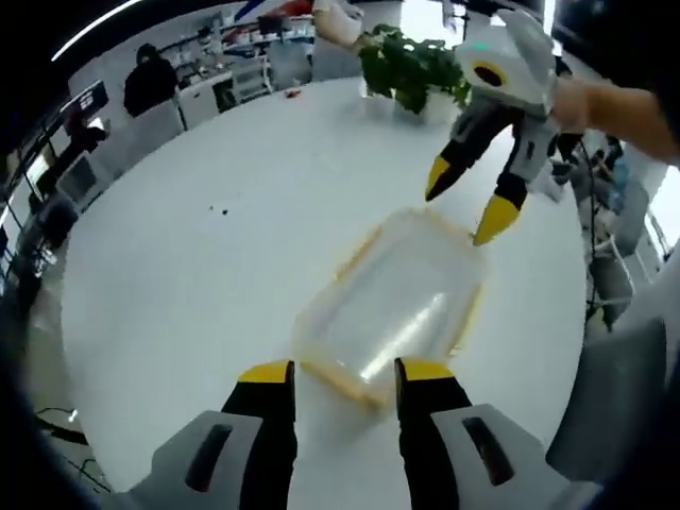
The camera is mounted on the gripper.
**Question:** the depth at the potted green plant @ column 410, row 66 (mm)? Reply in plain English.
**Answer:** In this image, the depth of the potted green plant @ column 410, row 66 is roughly 378 millimeters.

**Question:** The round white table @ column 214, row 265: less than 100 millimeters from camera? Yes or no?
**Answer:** no

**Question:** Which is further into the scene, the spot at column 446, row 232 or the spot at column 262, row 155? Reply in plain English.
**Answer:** Looking at the spot at column 446, row 232 and the spot at column 262, row 155, the one further back is the spot at column 262, row 155.

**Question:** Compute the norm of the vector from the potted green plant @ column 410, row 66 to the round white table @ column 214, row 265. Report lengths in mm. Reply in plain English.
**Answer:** The estimated distance from the round white table @ column 214, row 265 to the potted green plant @ column 410, row 66 is 576 millimeters.

